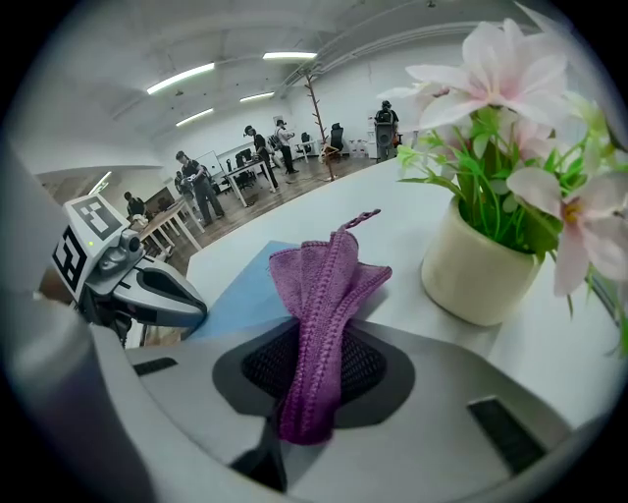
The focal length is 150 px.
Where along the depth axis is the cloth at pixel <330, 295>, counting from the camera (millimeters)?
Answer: 98 mm.
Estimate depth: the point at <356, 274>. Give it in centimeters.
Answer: Depth: 11.6 cm.
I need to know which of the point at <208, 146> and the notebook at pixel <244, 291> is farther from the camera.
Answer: It's the point at <208, 146>.
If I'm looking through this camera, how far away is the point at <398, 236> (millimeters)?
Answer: Roughly 195 mm from the viewpoint.
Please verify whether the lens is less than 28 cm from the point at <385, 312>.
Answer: Yep.
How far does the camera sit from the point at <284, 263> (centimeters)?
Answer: Somewhere near 12.7 cm.
